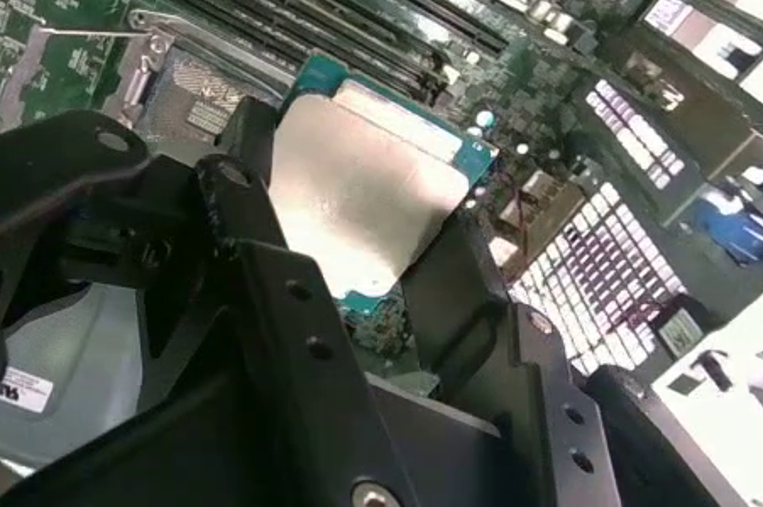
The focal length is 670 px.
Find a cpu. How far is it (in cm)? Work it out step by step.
Location: (369, 203)
Endpoints: (274, 142), (436, 234)
Apparent size = √((436 − 274)² + (234 − 142)²) = 186 px
Real size ≈ 4.1 cm
Distance = focal length × real size / apparent size = 670 × 4.1 / 186 = 14.8 cm
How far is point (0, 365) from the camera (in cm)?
6.2
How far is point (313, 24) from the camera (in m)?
0.30
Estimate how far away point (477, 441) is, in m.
0.09
